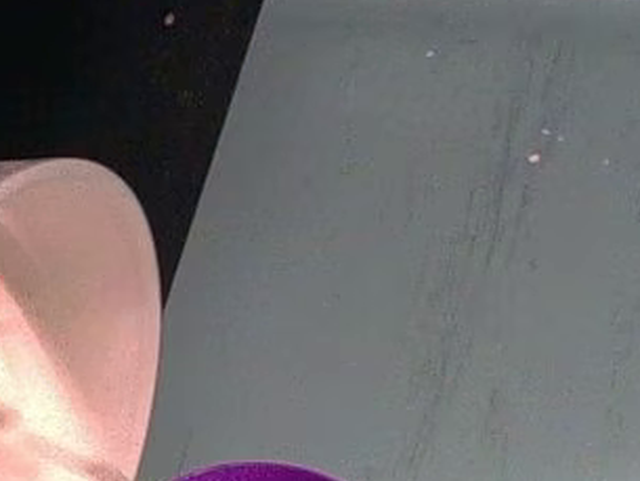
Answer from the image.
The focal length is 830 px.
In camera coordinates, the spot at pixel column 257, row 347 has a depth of 742 millimeters.
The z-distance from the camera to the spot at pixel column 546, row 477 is 681 millimeters.
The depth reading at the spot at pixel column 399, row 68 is 822 millimeters.
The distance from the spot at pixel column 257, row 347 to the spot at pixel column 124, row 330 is 526 millimeters.
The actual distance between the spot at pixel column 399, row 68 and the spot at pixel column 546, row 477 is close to 396 millimeters.
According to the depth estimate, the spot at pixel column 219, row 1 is 433 millimeters from the camera.
